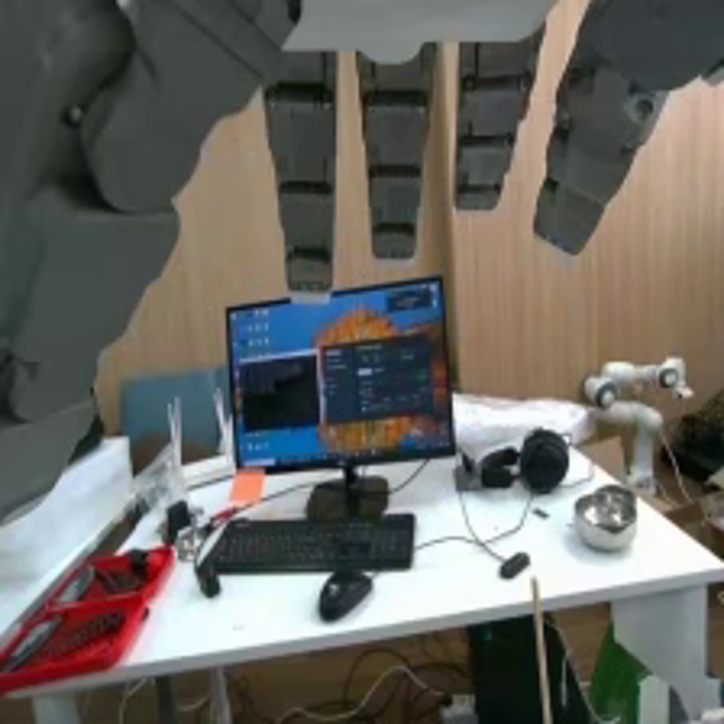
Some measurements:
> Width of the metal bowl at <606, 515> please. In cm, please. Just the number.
10.5
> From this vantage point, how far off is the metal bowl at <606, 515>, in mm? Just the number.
823
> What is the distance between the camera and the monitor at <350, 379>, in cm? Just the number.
108.1
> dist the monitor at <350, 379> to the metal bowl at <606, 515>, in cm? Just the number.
58.1
